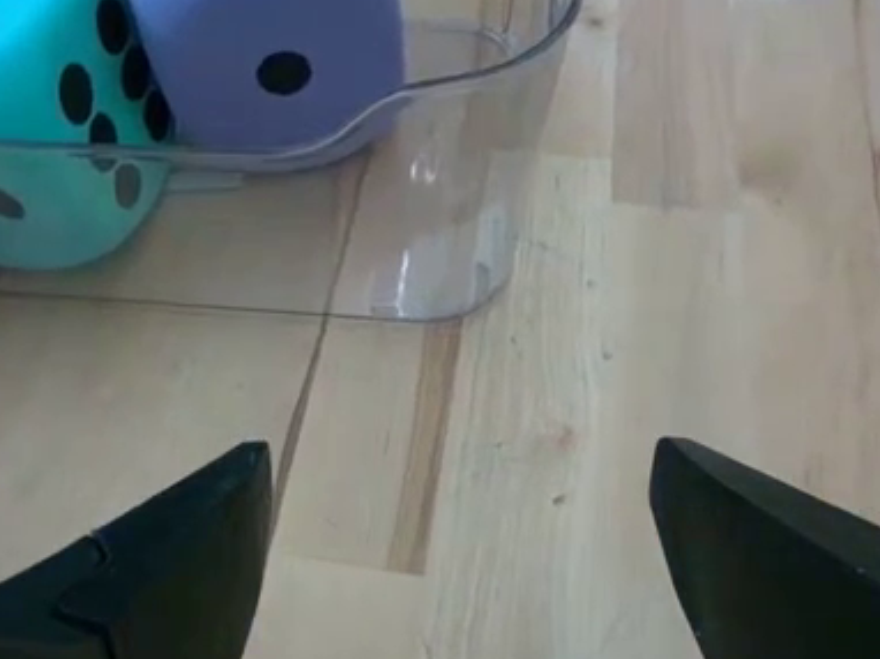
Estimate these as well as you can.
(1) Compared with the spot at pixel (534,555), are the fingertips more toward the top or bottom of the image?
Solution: top
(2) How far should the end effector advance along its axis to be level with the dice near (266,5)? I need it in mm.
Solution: ~141 mm
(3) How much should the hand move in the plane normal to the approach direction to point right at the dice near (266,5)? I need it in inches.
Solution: left: 1.9 in, up: 2.9 in
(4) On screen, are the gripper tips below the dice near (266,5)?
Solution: yes
